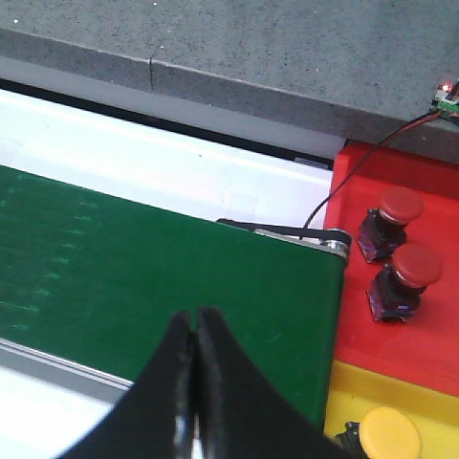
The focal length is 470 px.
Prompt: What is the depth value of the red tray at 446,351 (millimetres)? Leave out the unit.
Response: 404

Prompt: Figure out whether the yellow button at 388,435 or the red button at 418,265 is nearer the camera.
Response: yellow button

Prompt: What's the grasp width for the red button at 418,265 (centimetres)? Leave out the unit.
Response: 3.6

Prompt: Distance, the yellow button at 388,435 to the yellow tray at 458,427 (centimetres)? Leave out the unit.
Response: 11.3

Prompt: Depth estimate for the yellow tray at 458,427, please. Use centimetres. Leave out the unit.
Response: 36.4

